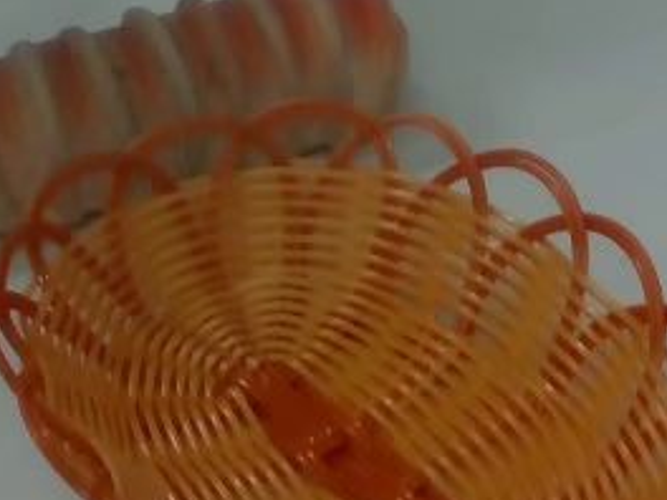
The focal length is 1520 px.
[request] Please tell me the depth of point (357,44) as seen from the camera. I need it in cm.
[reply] 42.0
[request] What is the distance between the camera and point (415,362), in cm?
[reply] 33.8
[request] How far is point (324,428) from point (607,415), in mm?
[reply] 61
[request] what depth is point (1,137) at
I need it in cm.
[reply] 39.3
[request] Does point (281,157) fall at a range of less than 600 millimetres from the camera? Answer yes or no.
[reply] yes
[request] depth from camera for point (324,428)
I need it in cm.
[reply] 32.8
